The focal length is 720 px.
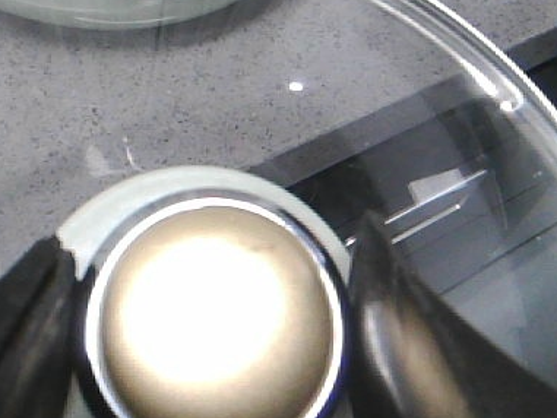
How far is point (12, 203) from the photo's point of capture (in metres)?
0.32

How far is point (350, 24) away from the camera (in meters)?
0.39

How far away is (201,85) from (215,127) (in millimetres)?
28

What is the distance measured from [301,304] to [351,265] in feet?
0.04

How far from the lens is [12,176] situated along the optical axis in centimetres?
33.1

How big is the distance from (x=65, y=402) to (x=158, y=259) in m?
0.03

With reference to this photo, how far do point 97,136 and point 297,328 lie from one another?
0.863 feet

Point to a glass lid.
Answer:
[461, 66]

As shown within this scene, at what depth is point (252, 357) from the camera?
10.8 cm

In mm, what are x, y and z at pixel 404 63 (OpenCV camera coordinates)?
(68, -78, 386)

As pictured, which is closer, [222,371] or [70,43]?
[222,371]

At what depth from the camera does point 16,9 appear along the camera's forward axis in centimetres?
35.0

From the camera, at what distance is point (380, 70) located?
391 millimetres

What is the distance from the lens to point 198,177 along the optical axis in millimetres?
123

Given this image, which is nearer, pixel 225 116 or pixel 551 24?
pixel 225 116

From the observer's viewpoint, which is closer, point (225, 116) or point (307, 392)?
point (307, 392)

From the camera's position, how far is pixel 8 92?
35.3 centimetres

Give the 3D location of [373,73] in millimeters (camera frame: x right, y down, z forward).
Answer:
(52, -74, 390)
